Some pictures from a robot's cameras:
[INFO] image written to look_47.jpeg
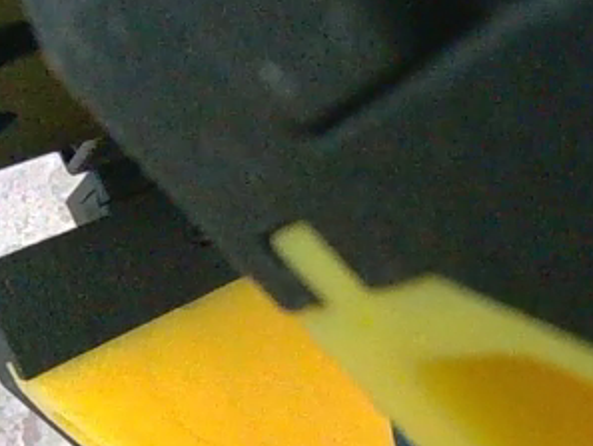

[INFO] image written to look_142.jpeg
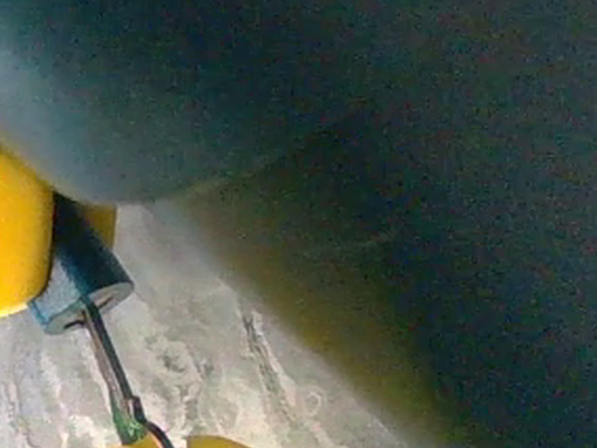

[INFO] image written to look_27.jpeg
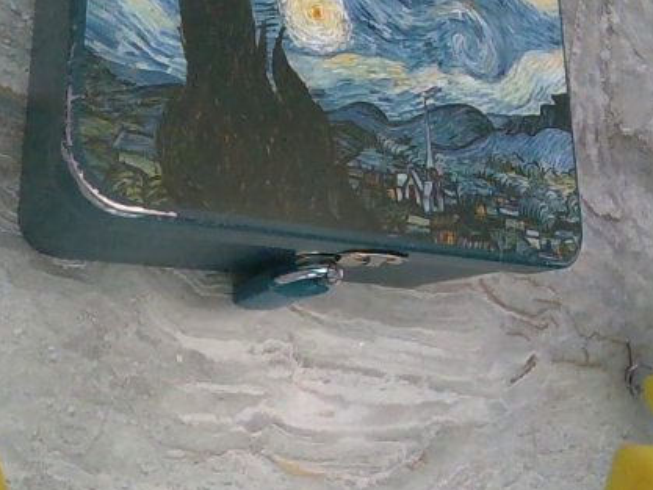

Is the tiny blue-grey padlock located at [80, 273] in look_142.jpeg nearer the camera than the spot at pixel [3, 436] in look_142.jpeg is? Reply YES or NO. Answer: YES
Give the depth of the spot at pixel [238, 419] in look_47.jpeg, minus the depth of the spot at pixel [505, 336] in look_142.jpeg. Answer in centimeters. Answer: 5.5
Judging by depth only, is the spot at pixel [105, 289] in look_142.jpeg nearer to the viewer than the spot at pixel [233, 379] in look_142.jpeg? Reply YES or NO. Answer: YES
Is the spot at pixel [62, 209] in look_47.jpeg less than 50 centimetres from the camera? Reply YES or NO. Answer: YES
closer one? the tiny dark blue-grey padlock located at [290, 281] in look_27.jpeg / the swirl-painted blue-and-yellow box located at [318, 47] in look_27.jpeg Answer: swirl-painted blue-and-yellow box
